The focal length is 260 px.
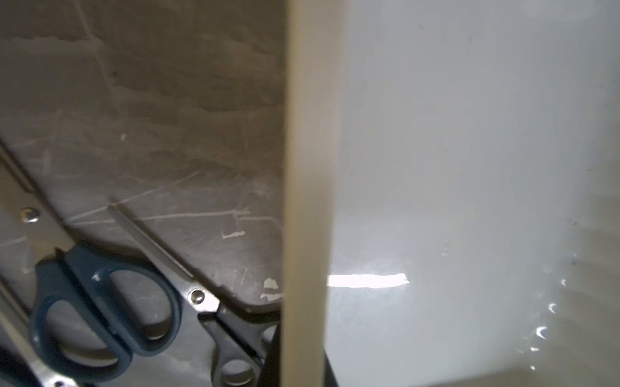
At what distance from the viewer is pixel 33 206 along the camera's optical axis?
10.7 centimetres

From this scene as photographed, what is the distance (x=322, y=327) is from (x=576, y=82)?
0.18m

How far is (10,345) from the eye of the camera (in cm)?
12.0

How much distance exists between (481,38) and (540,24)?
3.3 cm

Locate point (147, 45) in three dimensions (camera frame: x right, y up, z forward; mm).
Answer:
(-71, 60, 107)

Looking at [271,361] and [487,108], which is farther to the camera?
[487,108]

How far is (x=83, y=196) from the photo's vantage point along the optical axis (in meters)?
0.11

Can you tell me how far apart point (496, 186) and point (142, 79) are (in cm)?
18.9

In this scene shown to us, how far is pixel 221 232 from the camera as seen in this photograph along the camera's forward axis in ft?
0.45

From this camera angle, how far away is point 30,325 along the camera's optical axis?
0.12m

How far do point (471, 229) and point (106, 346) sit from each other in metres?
0.22

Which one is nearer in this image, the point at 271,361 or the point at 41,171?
the point at 271,361

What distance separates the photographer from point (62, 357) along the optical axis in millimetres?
126

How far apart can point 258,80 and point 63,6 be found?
0.08m

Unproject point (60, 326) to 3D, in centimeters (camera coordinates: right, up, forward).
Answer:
(-13.2, -6.6, 12.6)

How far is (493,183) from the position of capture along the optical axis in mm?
151

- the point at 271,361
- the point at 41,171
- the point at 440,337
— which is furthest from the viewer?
the point at 440,337

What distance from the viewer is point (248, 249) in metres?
0.15

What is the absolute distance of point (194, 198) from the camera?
12.9 centimetres

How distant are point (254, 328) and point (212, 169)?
96 mm

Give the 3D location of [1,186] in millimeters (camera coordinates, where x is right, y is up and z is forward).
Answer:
(-134, 3, 101)

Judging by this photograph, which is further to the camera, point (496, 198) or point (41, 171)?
point (496, 198)

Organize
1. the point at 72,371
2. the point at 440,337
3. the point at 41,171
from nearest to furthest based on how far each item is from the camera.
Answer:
the point at 41,171, the point at 72,371, the point at 440,337
